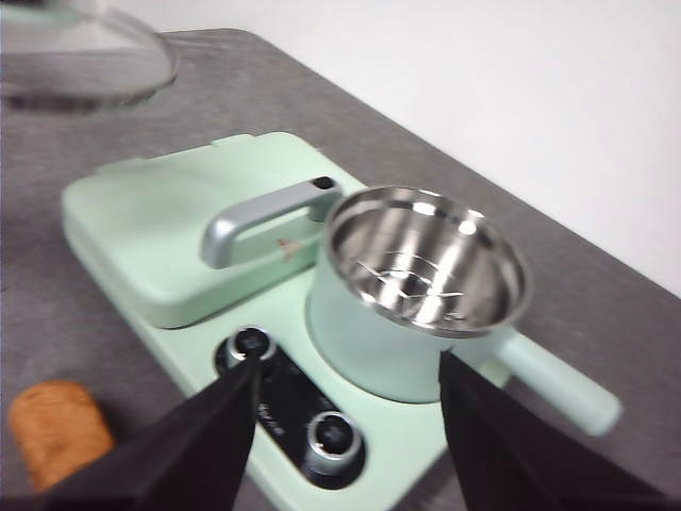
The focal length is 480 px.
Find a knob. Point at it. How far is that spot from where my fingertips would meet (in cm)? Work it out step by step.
Where the fingertips would meet: at (353, 369), depth ≈ 12.3 cm
Knob: at (334, 441), depth ≈ 30.4 cm
Forward = object depth − fingertip depth = 30.4 − 12.3 = 18.1 cm
Right of the fingertips ≈ -1.0 cm
Down from the fingertips ≈ 8.9 cm
Distance = √(forward² + right² + down²) = √(18.1² + (-1.0)² + 8.9²) = 20.2 cm
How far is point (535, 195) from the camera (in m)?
0.73
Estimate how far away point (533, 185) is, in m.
0.73
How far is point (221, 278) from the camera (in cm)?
36.5
